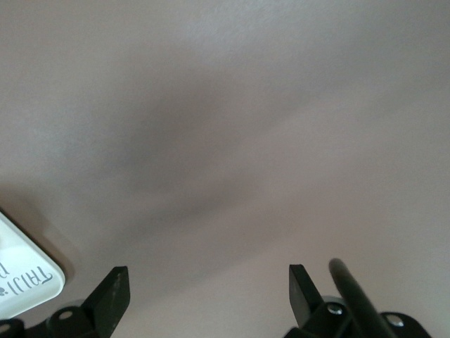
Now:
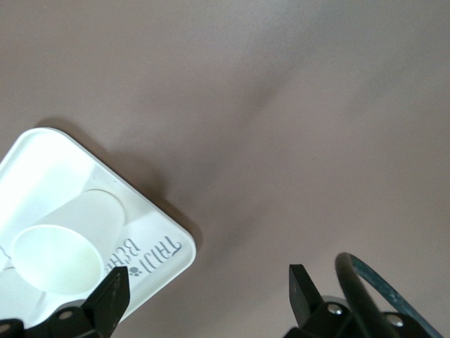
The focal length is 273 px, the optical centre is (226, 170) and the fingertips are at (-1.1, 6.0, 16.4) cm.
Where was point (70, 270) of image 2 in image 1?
out of view
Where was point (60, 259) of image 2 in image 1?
out of view
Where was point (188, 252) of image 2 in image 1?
[57, 283]
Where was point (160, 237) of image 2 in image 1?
[32, 266]
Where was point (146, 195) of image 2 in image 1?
[23, 227]
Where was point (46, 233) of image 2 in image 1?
out of view
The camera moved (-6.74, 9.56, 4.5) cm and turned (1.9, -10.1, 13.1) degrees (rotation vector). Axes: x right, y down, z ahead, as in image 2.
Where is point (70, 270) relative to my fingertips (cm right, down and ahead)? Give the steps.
Match in image 1: out of view, so can't triangulate
Estimated depth ≈ 25.7 cm
Right of the camera ≈ -14.9 cm
Down from the camera ≈ 9.6 cm
From the fingertips = (right, down, depth) − fingertips = (-14.9, 9.6, 25.7) − (-1.1, 6.0, 16.4) = (-13.8, 3.6, 9.3) cm
Between the fingers? no
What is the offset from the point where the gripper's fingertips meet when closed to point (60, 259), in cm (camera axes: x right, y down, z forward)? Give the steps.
Match in image 1: out of view, so can't triangulate
Estimated depth ≈ 26.1 cm
Right of the camera ≈ -16.0 cm
Down from the camera ≈ 8.6 cm
From the fingertips = (right, down, depth) − fingertips = (-16.0, 8.6, 26.1) − (-1.1, 6.0, 16.4) = (-14.9, 2.6, 9.7) cm
Between the fingers? no
